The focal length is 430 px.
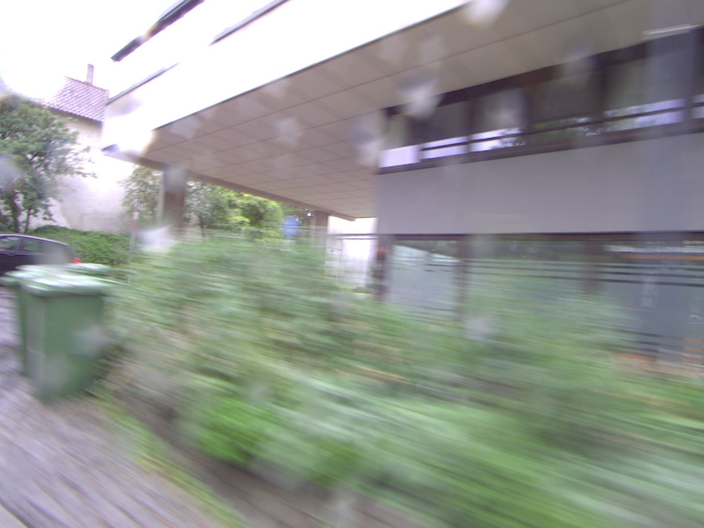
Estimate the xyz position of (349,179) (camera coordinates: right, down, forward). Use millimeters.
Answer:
(-97, -3412, 18400)

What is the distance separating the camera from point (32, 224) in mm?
23770

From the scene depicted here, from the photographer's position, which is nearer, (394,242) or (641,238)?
(641,238)

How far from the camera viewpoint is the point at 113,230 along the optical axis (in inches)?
1042

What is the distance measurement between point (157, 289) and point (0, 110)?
2309 centimetres

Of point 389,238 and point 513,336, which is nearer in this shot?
point 513,336

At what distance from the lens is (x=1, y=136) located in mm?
20785

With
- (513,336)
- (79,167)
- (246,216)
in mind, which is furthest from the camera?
(246,216)

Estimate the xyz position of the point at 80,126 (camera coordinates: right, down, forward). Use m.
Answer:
(-15.49, -7.54, 25.33)

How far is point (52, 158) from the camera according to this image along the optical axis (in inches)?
783

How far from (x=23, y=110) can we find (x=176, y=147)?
974cm

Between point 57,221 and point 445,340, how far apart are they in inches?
1085

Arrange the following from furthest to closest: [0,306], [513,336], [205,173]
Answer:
[205,173] > [0,306] > [513,336]

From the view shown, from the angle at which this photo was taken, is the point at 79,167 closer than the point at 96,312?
No

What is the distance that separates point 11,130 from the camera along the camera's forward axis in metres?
19.5

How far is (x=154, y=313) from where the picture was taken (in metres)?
4.11

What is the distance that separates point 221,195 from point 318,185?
957 centimetres

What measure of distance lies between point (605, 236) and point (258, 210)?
2639 centimetres

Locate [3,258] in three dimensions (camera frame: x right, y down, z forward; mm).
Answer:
(-9230, -142, 11709)

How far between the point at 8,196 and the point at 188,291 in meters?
19.7

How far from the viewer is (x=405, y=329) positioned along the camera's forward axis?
3190 mm

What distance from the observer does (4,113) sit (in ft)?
65.2

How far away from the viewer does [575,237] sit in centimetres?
766
